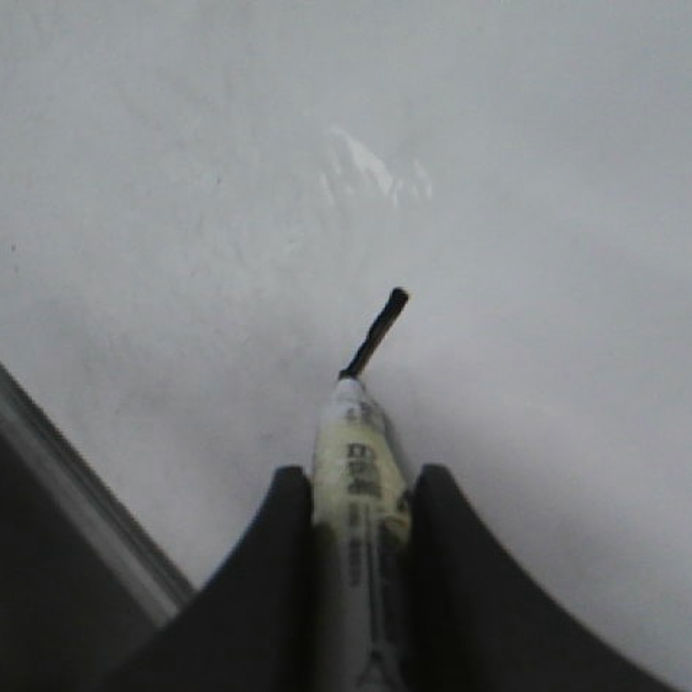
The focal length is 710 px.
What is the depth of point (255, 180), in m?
0.20
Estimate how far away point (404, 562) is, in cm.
9.5
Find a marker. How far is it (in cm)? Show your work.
Position in the image: (359, 491)
Edge pixels: (313, 492), (406, 491)
Size in pixels = √((406 − 313)² + (492 − 491)²) = 93 px
Actual size ≈ 1.4 cm
Distance = focal length × actual size ÷ size in pixels = 710 × 1.4 ÷ 93 = 10.7 cm
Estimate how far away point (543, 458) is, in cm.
16.6
